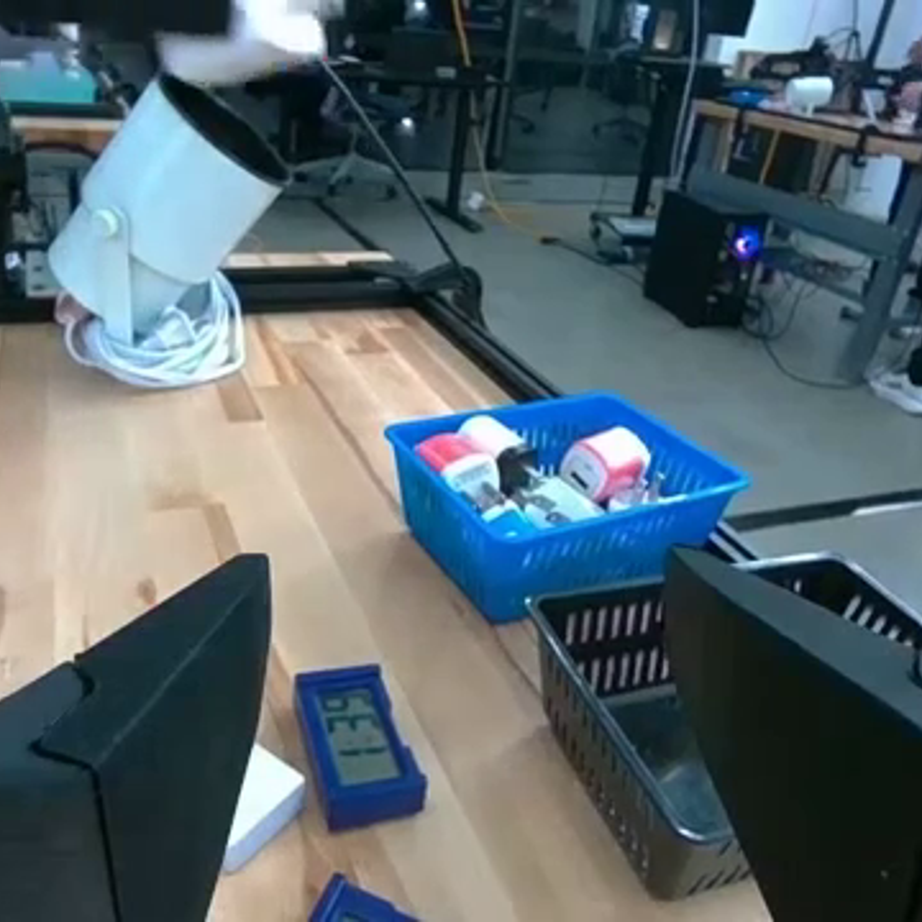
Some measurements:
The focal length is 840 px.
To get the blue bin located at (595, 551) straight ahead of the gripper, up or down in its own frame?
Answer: Down
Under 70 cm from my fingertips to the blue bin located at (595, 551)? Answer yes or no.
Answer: Yes
